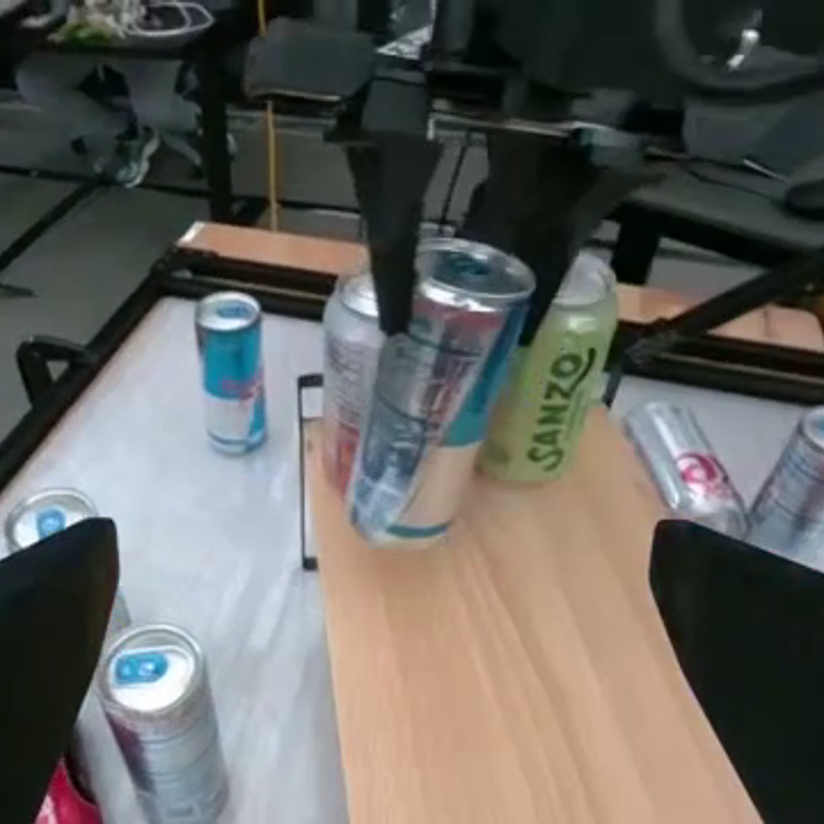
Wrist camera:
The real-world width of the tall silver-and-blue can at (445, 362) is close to 5.0 cm.
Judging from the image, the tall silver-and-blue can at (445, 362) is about 14.0 cm long.
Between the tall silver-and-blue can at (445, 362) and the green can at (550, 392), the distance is 11.1 cm.
